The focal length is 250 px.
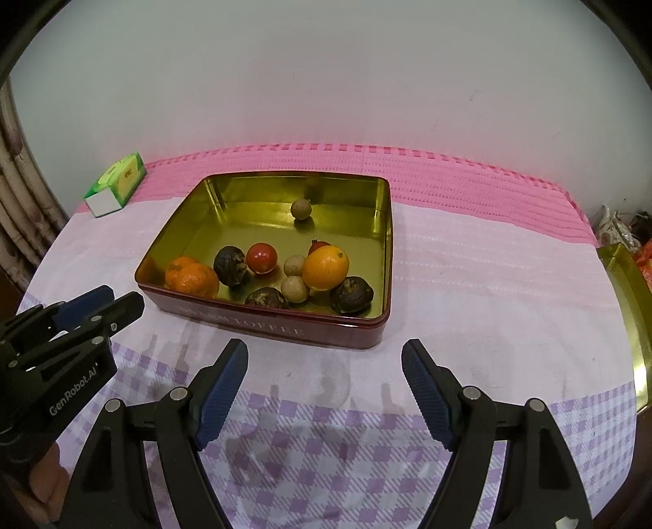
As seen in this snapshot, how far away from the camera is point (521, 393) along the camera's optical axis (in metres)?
0.156

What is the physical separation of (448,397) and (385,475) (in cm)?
12.5

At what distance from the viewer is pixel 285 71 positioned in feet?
1.011

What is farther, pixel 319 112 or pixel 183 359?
pixel 319 112

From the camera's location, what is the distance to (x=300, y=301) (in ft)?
0.715

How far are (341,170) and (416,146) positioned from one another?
0.154m

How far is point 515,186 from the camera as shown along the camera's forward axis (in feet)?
1.066

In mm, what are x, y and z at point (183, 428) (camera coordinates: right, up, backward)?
(-42, -46, -57)

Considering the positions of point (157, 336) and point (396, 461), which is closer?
point (396, 461)

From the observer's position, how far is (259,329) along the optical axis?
0.661ft

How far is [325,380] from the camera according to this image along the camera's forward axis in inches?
7.30

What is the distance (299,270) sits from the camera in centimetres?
22.4

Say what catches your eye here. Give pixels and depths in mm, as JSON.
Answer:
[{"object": "orange", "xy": [326, 267], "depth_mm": 196}]

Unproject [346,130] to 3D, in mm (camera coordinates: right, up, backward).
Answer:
(41, 253, -384)

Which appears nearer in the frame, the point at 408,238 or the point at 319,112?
the point at 408,238

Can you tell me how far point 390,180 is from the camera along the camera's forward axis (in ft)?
1.117

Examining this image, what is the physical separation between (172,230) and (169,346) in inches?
5.10

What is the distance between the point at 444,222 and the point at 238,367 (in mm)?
282
